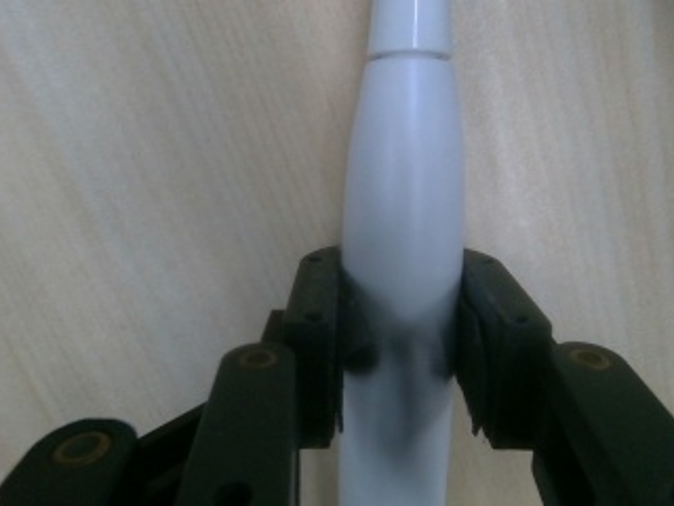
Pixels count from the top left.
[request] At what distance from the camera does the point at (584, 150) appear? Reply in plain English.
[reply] I'd say 10.2 centimetres.
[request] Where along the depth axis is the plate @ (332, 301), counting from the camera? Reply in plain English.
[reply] The camera can't see the plate from here.
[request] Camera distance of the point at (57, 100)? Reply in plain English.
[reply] It's roughly 10.2 centimetres from the lens.
